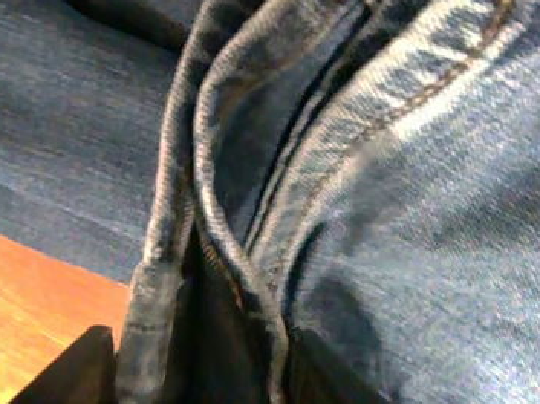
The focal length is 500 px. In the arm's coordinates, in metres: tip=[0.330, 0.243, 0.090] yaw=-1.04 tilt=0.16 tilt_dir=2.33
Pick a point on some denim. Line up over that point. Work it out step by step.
Denim: pixel (453, 225)
Where the gripper would land: (235, 183)
Offset right in the image ~ 0.073 m
Offset up in the image ~ -0.016 m
Image right, in the arm's axes = (cos(yaw), sin(yaw)) = (cos(-1.04), sin(-1.04)) = (0.506, -0.862)
Image up, in the arm's axes = (-sin(yaw), cos(yaw)) = (0.862, 0.506)
Move = offset right * image right + offset up * image up = 0.073 * (0.506, -0.862) + (-0.016) * (0.862, 0.506) = (0.023, -0.071) m
New position = tip + move = (0.330, 0.243) + (0.023, -0.071) = (0.353, 0.172) m
Length of the move = sqrt(0.023**2 + (-0.071)**2) = 0.075 m
Lined up to begin with (within 0.02 m)? 0.075 >= 0.02, so no
